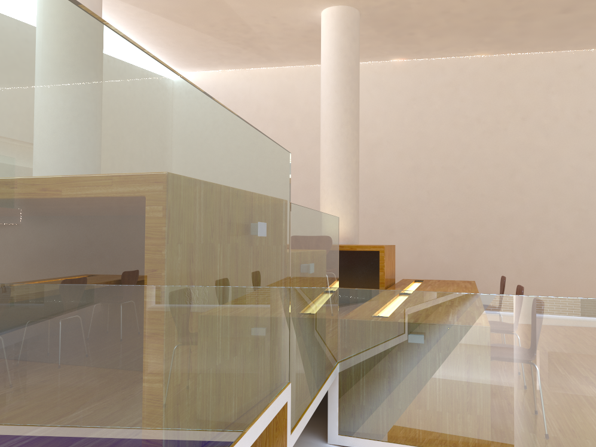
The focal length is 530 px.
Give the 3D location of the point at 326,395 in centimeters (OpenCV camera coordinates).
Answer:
(20, 120, 370)

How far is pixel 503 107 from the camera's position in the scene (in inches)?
268

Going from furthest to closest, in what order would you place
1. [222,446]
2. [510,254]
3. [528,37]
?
[510,254] → [528,37] → [222,446]

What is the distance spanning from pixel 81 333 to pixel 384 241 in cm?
669

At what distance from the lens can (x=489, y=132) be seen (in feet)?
22.4

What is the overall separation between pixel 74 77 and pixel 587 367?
2467 mm

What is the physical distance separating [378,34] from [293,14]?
1112 mm

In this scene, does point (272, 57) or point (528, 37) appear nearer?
point (528, 37)

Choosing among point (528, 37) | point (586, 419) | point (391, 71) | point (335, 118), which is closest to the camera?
point (586, 419)

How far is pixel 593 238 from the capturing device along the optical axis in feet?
21.1

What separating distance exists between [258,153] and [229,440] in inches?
28.1

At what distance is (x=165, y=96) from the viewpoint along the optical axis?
89 centimetres

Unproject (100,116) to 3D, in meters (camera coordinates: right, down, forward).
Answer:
(-0.26, -0.14, 0.71)

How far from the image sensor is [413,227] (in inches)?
279

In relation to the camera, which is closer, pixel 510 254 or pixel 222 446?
pixel 222 446

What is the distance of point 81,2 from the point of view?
140 inches

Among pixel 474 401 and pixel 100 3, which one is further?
pixel 100 3

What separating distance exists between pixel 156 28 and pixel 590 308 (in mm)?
5763

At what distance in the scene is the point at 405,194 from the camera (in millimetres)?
7129

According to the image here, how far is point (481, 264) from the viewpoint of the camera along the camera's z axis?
6.82 meters

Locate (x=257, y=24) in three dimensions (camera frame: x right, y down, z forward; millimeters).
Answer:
(-474, -2352, 6276)

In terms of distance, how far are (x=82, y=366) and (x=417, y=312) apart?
2.18 metres

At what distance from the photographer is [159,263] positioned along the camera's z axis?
0.87 m
